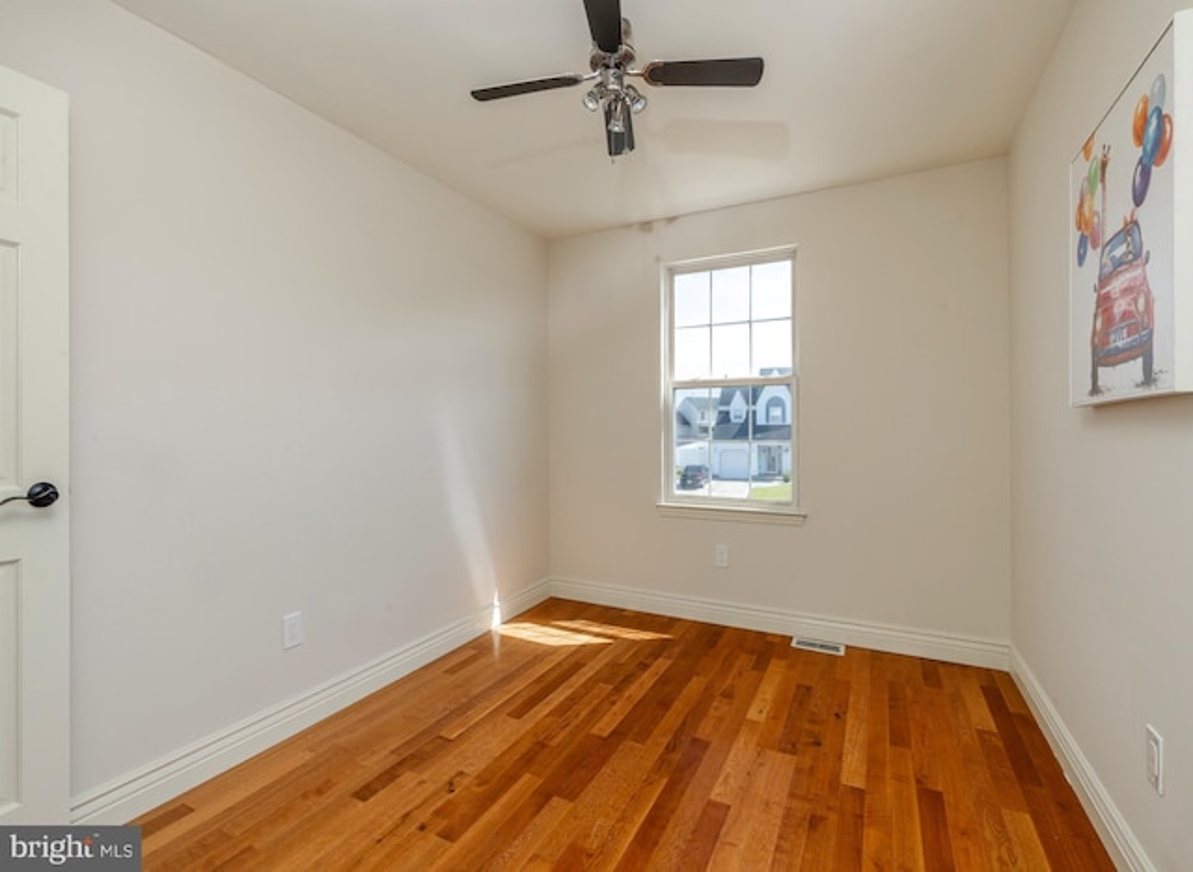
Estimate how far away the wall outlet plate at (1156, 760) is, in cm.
130.4
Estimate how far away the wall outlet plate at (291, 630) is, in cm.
220.1
